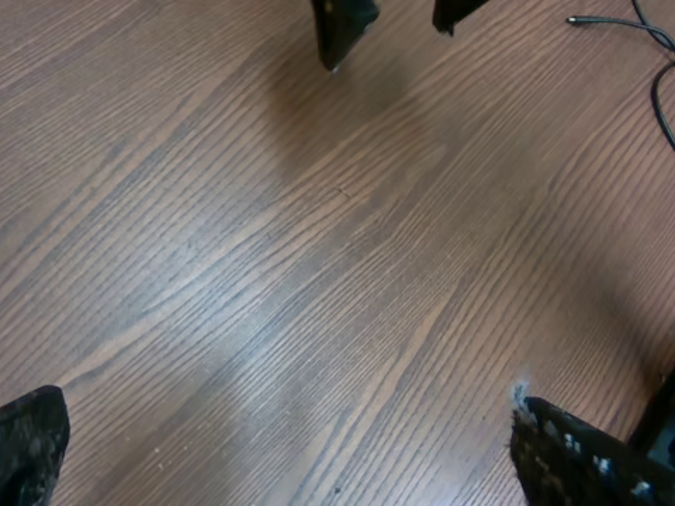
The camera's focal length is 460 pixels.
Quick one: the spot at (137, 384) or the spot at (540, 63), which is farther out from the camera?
The spot at (540, 63).
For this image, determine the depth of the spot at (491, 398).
0.398 metres.
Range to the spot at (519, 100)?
0.488 metres.
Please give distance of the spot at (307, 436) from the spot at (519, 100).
0.390 metres.
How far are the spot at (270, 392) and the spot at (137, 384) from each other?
0.099 metres.
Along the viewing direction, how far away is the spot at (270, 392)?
0.348 metres.
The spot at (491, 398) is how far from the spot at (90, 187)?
0.373 metres.
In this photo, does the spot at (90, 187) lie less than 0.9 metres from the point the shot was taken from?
Yes.
